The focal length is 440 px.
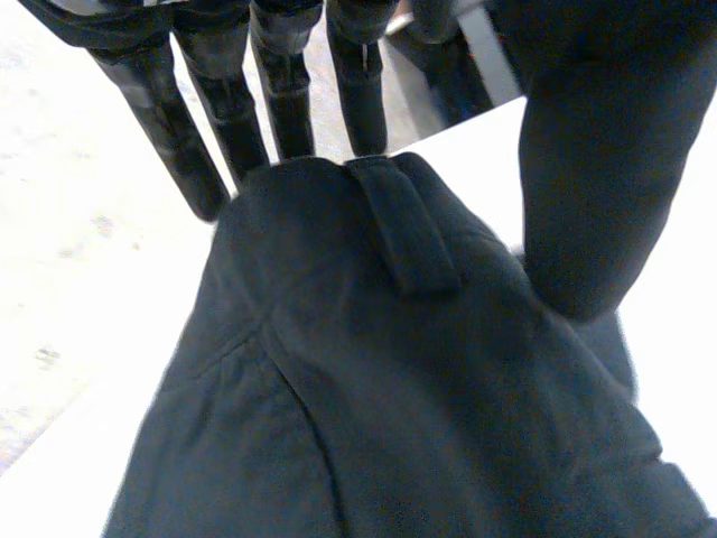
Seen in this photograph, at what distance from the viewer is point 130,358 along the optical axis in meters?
0.613

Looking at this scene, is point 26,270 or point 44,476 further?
point 26,270

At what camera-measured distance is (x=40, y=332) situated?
1.878ft

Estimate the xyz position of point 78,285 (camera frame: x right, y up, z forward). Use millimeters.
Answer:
(-398, -18, 620)

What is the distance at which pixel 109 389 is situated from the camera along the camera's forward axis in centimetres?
54.9

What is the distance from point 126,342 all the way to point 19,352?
130mm

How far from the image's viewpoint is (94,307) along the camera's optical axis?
62.9 centimetres

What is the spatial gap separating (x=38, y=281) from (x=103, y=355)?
0.131m

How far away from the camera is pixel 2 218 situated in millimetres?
566

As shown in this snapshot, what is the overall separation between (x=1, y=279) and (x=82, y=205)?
0.150m

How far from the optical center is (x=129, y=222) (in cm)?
69.6

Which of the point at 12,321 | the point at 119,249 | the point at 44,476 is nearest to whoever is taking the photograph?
the point at 44,476

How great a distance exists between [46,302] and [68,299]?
0.088 ft

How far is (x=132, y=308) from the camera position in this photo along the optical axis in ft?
2.202

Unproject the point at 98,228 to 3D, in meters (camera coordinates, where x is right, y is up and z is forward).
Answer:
(-0.393, 0.067, 0.656)

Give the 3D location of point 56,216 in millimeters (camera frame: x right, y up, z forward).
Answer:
(-427, 79, 615)

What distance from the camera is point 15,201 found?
580mm

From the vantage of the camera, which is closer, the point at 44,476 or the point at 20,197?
the point at 44,476

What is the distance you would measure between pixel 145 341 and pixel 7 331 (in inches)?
6.33

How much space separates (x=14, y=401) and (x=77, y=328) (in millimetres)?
112

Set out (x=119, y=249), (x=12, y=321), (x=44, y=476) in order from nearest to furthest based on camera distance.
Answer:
(x=44, y=476) < (x=12, y=321) < (x=119, y=249)

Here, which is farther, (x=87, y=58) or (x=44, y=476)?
(x=87, y=58)

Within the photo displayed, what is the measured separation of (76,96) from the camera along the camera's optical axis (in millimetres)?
670
